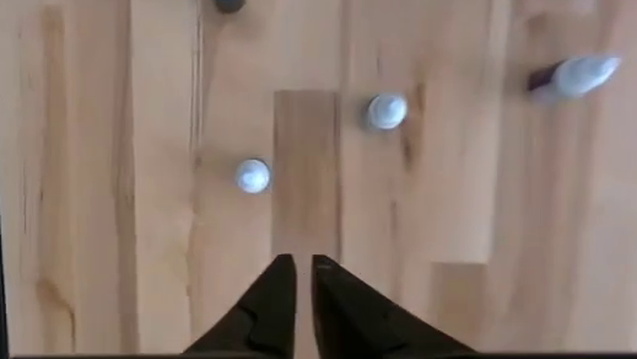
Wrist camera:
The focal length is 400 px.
In the real world, how wide is the tiny white-capped bottle located at <573, 76> in metres? 0.020 metres
